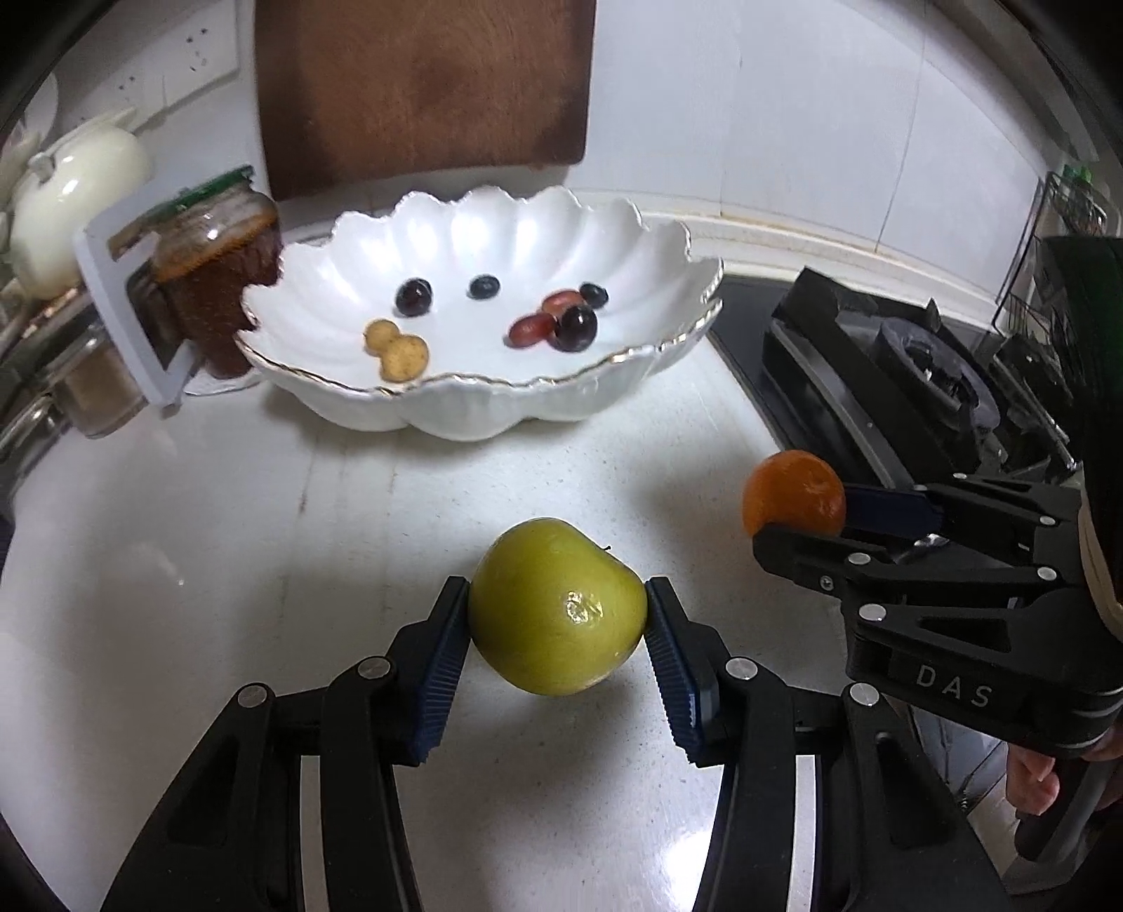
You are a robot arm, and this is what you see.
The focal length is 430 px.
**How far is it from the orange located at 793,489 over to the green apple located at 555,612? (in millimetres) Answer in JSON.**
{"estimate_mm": 103}

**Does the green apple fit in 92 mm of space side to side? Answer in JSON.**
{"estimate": true}

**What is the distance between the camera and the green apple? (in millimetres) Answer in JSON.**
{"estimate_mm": 91}

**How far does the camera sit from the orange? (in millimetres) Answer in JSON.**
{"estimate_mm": 141}

